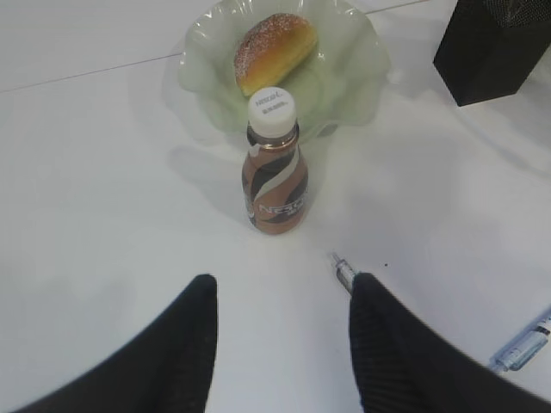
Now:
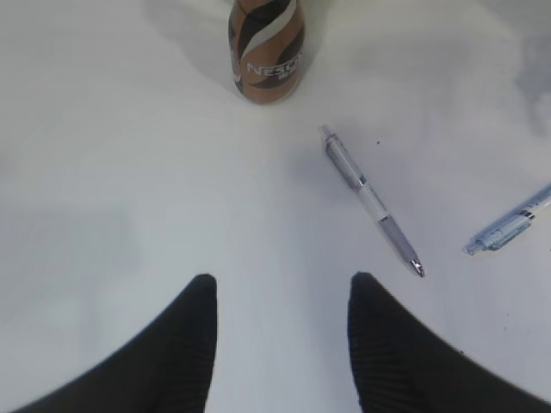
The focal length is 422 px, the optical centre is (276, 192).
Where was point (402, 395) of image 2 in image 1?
on the gripper
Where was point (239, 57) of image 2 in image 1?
[252, 200]
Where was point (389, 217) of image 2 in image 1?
hidden
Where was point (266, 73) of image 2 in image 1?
[276, 211]
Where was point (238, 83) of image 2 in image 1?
[251, 218]
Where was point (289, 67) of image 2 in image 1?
[297, 205]
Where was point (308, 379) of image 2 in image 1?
out of view
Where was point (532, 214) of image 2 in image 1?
[547, 330]
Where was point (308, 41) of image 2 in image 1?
[312, 176]
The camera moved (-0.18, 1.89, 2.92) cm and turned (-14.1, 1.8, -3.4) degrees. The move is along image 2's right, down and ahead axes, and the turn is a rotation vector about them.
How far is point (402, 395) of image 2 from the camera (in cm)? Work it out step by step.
Match in image 1: it moves with the camera, so can't triangulate
Depth ~ 7.7 cm
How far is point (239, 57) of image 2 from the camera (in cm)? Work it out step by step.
Match in image 1: (252, 200)
Lens distortion: small
With the camera's turn undone = (252, 200) rotated by (14.1, -1.8, 3.4) degrees = (241, 93)
Disparity in y = 93 - 57 = 36 px
Pixels from centre = 93 - 192 = -99 px
Depth = (focal length * move down - pixels from centre * move ahead) / disparity = (422 * 1.89 - (-99) * 2.92) / 36 = (797.58 - (-289.08)) / 36 = 1086.66 / 36 = 30.2 cm
